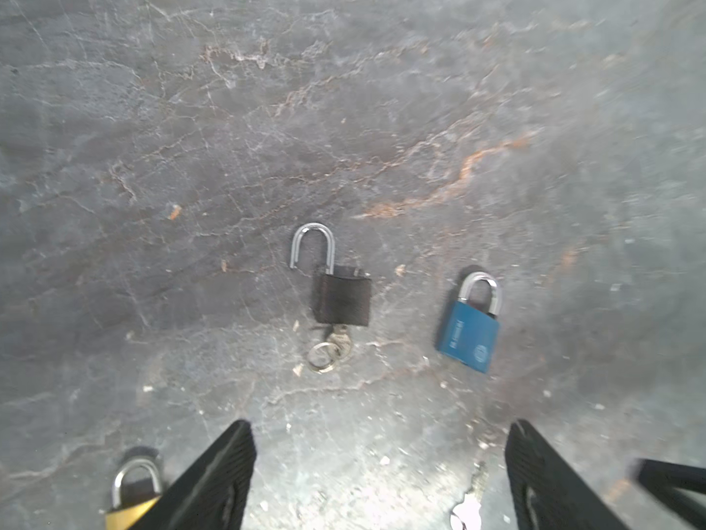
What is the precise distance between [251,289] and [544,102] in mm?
289

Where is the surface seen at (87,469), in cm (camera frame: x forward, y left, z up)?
(17.6, 12.9, -9.3)

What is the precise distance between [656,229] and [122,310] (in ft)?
1.423

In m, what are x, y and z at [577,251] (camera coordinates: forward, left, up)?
(0.268, -0.194, 0.011)

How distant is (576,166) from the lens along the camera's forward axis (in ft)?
0.920

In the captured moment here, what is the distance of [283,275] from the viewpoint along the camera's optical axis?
209 millimetres

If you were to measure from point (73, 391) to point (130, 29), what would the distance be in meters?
0.194

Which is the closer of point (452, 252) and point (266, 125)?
point (266, 125)

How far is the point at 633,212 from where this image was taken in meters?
0.290

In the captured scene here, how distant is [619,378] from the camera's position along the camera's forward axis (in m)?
0.261

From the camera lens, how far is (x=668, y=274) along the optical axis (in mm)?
291

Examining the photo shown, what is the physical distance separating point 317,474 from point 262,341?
0.079 metres

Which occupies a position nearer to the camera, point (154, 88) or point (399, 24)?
point (154, 88)

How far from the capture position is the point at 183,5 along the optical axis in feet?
0.705

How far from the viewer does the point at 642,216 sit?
0.961ft

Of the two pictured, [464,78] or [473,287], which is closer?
[473,287]

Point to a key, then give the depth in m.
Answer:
[331,347], 0.206 m

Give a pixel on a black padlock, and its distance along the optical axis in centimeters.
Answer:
(341, 295), 20.4 centimeters

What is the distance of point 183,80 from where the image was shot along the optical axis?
0.686ft
